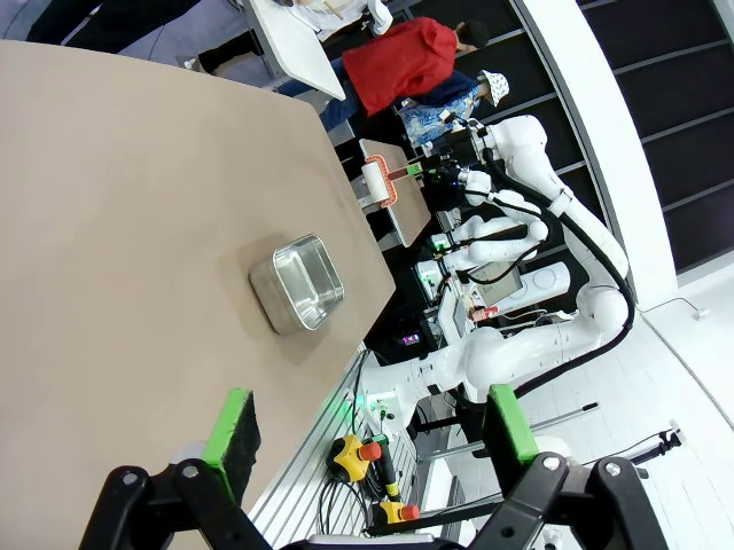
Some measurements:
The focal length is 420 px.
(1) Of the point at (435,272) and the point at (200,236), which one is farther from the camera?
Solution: point at (435,272)
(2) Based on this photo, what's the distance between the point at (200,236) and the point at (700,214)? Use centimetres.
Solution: 537.9
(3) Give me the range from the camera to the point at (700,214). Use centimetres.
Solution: 378.9
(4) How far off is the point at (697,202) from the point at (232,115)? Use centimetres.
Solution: 521.3
